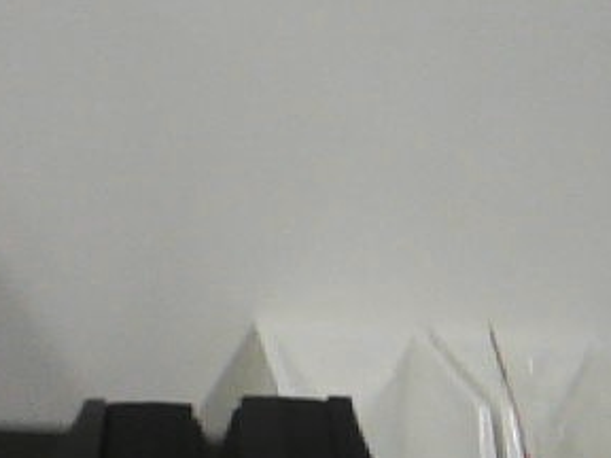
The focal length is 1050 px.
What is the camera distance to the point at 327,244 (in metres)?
0.924

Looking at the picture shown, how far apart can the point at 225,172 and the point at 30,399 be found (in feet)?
0.854

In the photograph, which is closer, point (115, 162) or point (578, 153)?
point (115, 162)

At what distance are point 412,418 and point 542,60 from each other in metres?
0.328

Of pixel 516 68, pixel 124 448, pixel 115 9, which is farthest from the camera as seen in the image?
pixel 516 68

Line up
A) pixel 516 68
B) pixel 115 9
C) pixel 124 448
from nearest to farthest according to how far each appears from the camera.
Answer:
pixel 124 448
pixel 115 9
pixel 516 68

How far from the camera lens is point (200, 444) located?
0.354 ft

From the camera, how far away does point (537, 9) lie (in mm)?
915

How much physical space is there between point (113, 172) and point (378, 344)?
11.14 inches

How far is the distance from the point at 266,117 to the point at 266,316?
0.583ft

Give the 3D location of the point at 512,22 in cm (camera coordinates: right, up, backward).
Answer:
(17.6, 17.8, -91.3)

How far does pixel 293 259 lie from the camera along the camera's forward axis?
0.920m

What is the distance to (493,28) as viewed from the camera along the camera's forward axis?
911mm

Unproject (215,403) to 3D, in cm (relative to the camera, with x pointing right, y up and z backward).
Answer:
(-7.9, -15.4, -92.2)

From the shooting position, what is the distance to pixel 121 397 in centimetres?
89.9

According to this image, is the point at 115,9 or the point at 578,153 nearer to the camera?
the point at 115,9

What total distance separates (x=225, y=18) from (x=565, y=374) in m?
0.440

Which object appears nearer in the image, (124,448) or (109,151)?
(124,448)

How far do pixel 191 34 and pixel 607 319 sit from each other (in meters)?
0.464

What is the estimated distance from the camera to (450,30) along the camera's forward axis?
90.4cm

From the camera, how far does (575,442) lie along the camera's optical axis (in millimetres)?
937

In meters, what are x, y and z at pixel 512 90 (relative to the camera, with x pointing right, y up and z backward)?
(0.179, 0.121, -0.926)

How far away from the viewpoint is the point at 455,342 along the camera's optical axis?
3.082 ft
